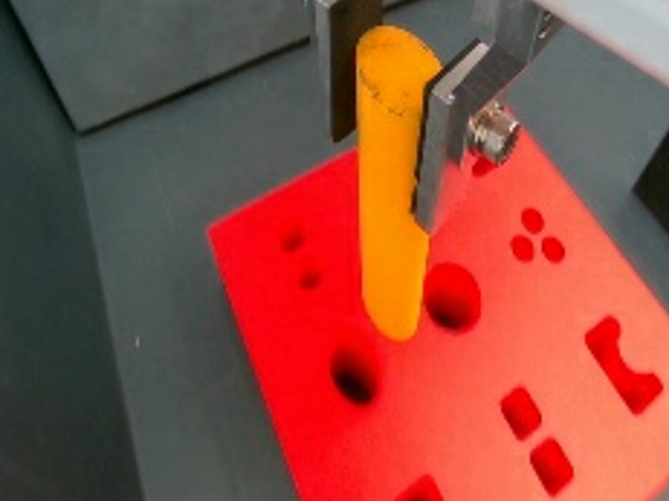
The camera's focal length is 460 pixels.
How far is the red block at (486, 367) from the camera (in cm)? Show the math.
Physical size ≈ 23.4 cm
Edge pixels: (278, 442), (657, 306)
Size in pixels = √((657 − 278)² + (442 − 306)²) = 403 px
Depth = focal length × physical size ÷ size in pixels = 460 × 23.4 ÷ 403 = 26.7 cm
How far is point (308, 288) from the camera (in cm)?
29.7
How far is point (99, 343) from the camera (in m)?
0.294
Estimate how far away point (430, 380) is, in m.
0.252
